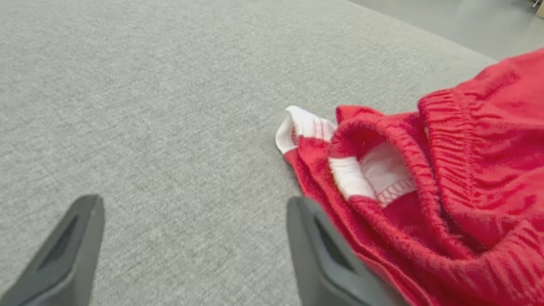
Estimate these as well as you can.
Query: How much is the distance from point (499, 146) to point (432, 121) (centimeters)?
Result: 2.9 centimeters.
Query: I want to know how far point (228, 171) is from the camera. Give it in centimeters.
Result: 19.6 centimeters.
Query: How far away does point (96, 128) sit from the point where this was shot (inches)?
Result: 7.6 inches.
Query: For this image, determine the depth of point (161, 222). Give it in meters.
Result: 0.158 meters.
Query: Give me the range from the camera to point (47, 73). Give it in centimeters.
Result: 22.1 centimeters.
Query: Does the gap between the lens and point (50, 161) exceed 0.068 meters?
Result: Yep.
